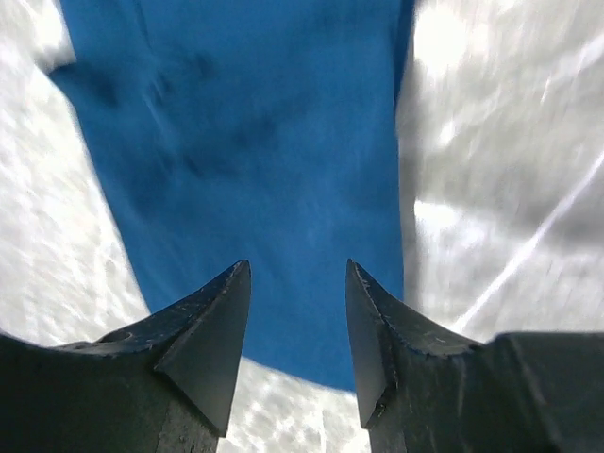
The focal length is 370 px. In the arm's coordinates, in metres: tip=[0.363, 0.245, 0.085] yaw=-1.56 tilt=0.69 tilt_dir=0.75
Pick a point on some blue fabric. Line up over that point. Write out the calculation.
Blue fabric: pixel (236, 117)
Spot straight below the gripper: (355, 222)
Error right in the image: about -0.072 m
Error up in the image: about 0.051 m
Image right, in the arm's axes = (cos(yaw), sin(yaw)) = (cos(-1.56), sin(-1.56)) = (0.011, -1.000)
Image up, in the arm's axes = (-sin(yaw), cos(yaw)) = (1.000, 0.011)
Move = error right * image right + error up * image up = -0.072 * (0.011, -1.000) + 0.051 * (1.000, 0.011) = (0.050, 0.073) m
Goal = tip + move = (0.363, 0.245) + (0.050, 0.073) = (0.413, 0.318) m
Distance to move = sqrt(0.050^2 + 0.073^2) = 0.088 m
Lined up before the move (within 0.02 m)? 0.088 >= 0.02, so no
